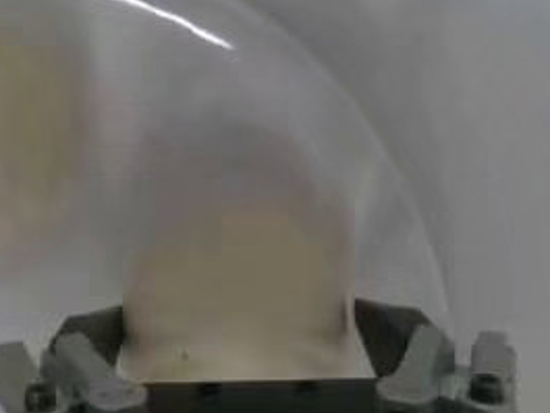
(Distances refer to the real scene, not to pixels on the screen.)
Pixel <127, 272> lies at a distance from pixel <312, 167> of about 7.6 cm.
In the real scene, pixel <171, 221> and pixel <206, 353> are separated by 4.8 cm, point to point.
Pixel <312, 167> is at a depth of 24.4 cm.
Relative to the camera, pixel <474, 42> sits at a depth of 27.5 cm.
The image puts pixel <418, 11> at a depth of 27.1 cm.
